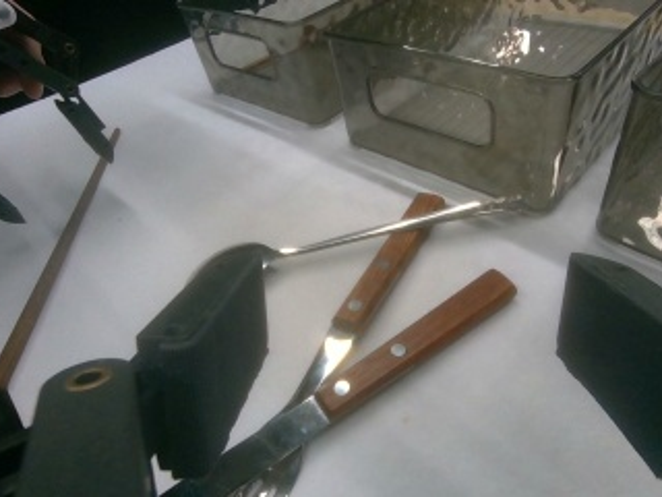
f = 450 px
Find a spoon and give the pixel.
(350,237)
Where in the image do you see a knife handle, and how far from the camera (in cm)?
(383,272), 20.9 centimetres
